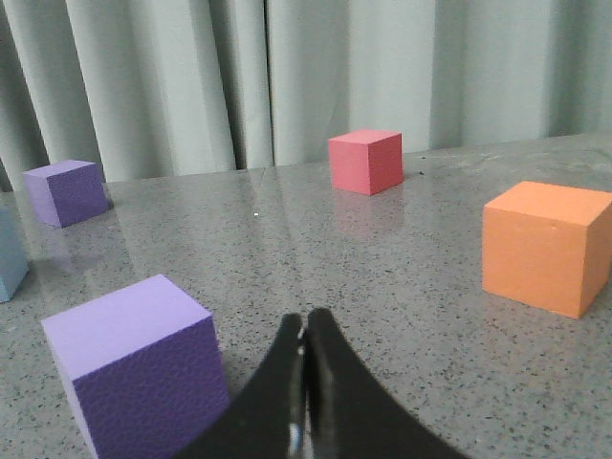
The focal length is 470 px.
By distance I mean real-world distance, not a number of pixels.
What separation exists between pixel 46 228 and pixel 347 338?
41.2cm

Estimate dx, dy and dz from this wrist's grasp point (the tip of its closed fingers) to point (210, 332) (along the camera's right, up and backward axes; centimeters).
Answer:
(-4.5, -2.0, -9.8)

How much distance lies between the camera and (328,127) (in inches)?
28.33

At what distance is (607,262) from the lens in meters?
0.299

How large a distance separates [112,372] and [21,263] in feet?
0.927

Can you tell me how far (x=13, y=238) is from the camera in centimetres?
40.6

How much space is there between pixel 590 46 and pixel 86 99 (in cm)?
74.7

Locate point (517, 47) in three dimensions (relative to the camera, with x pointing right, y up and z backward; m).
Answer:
(0.302, 0.241, -0.668)

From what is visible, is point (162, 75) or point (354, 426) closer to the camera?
point (354, 426)

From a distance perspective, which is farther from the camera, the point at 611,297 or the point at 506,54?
the point at 506,54

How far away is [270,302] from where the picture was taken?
0.335 m

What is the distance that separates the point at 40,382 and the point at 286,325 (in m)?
0.241

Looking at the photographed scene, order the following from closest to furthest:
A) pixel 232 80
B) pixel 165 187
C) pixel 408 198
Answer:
pixel 408 198, pixel 165 187, pixel 232 80

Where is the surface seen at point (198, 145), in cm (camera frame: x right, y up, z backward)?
(-15.5, 10.7, -69.8)

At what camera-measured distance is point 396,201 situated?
0.505 meters

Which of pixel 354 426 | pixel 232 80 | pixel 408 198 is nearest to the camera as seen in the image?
pixel 354 426

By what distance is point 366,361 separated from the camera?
0.869 ft

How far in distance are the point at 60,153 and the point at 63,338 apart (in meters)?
0.586

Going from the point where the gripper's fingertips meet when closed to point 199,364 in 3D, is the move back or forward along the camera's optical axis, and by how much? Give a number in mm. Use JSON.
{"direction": "forward", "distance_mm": 98}

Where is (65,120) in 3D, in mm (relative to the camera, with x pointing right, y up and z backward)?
(-354, 146, -707)

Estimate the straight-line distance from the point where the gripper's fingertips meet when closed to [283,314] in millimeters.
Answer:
207

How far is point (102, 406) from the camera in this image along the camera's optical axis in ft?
0.624

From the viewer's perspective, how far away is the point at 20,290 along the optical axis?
0.396m

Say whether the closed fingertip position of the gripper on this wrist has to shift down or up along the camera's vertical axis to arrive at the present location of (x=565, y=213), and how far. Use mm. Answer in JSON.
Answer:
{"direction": "up", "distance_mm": 35}

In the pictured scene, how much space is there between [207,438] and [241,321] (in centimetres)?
25.4

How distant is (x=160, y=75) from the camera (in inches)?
26.72

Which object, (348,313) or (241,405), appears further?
(348,313)
